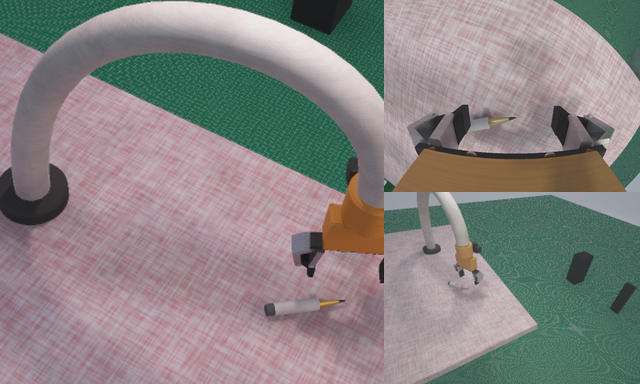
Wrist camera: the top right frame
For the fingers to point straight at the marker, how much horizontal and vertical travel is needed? The offset is 28 mm left and 22 mm down.
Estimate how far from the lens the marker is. It's roughly 144 mm from the lens.
